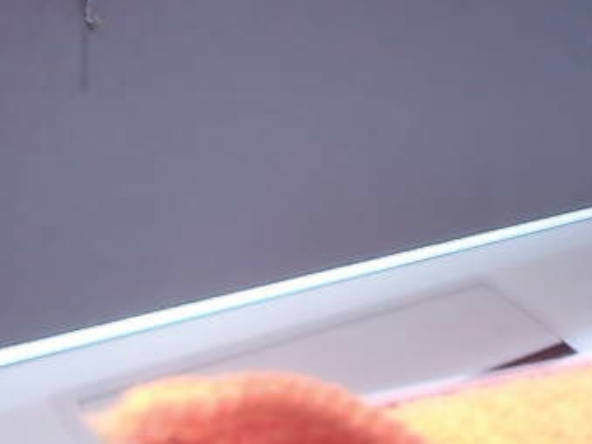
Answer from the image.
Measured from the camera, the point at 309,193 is 538 mm away.
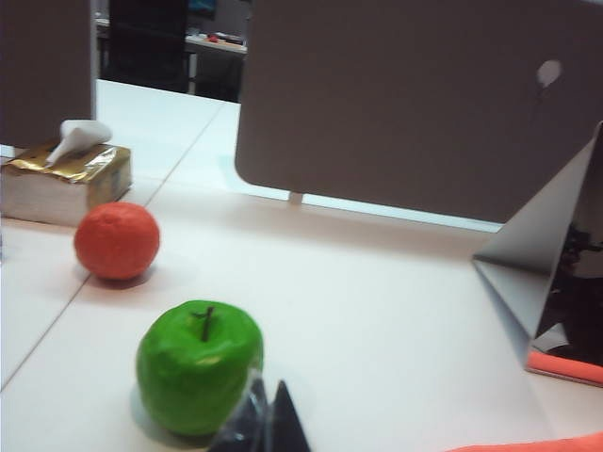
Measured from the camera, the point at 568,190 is 422 mm away.
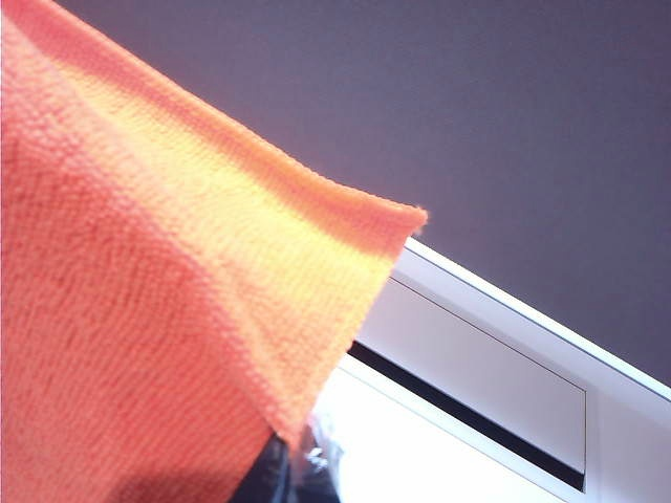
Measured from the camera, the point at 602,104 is 304 mm away.
